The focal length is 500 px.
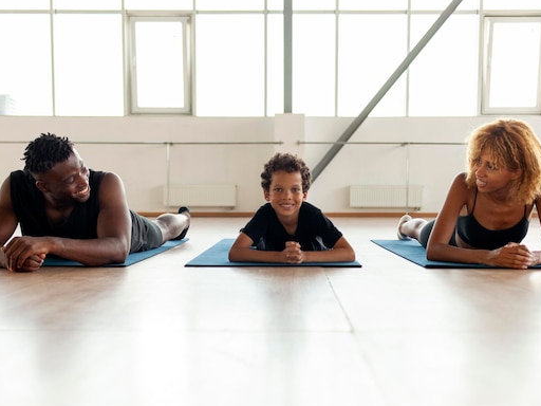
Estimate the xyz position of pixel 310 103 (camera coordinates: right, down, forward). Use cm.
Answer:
(53, -133, 667)

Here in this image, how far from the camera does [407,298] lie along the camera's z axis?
1.51m

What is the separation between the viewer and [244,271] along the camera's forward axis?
204cm

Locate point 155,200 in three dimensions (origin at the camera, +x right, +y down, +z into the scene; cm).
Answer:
(-151, -3, 659)

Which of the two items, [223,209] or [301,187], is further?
[223,209]

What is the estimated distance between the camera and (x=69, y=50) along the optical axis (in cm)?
663

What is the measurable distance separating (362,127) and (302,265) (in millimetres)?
4676

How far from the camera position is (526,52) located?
6.55 meters

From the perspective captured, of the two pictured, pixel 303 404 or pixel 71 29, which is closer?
pixel 303 404

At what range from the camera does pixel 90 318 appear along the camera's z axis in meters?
1.25

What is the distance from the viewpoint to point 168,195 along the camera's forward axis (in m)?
6.31

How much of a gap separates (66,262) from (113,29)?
524 cm

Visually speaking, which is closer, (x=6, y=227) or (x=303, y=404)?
(x=303, y=404)

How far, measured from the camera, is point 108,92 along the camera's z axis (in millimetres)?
6694

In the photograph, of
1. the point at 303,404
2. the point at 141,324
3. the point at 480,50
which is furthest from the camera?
the point at 480,50

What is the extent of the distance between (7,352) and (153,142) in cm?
560

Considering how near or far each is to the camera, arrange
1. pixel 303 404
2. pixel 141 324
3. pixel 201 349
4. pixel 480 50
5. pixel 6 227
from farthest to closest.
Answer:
pixel 480 50 → pixel 6 227 → pixel 141 324 → pixel 201 349 → pixel 303 404

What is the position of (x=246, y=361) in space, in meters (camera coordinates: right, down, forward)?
(-0.04, 0.30, 0.93)

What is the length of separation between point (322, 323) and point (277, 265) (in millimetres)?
930

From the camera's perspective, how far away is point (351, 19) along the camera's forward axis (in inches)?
258

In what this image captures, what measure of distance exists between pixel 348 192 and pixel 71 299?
209 inches

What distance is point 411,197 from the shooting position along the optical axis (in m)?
6.40

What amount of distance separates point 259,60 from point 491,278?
17.6 feet
